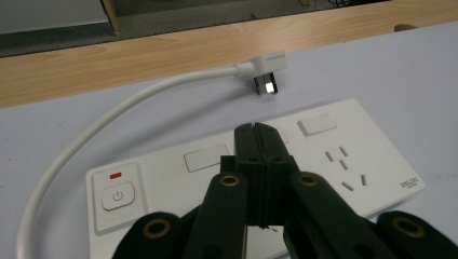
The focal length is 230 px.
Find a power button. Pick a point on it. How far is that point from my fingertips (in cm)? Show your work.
Where the fingertips would meet: at (250, 143), depth ≈ 11.2 cm
Power button: at (118, 195), depth ≈ 13.8 cm
Forward = object depth − fingertip depth = 13.8 − 11.2 = 2.6 cm
Right of the fingertips ≈ -7.6 cm
Down from the fingertips ≈ 3.3 cm
Straight-line distance = √(forward² + right² + down²) = √(2.6² + (-7.6)² + 3.3²) = 8.7 cm
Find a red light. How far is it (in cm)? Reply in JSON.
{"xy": [115, 175], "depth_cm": 14.5}
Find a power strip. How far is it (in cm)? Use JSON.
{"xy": [339, 146], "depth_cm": 17.2}
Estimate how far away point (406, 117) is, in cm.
22.6
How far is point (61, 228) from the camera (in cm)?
15.1
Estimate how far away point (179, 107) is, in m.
0.212
